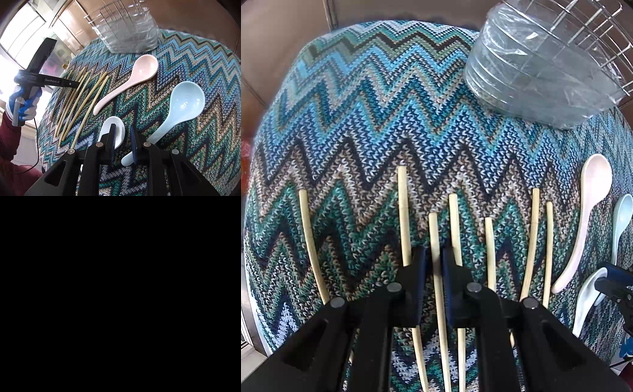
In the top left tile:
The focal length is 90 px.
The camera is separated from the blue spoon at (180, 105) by 11 centimetres.
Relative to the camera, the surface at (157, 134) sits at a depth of 11 centimetres.
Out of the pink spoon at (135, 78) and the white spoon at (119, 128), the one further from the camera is the pink spoon.
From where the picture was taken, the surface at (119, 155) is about 12 centimetres away.
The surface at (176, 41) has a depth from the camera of 16 centimetres.
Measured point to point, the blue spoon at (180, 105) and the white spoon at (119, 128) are 9 centimetres apart.
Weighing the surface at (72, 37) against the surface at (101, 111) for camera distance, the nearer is the surface at (101, 111).
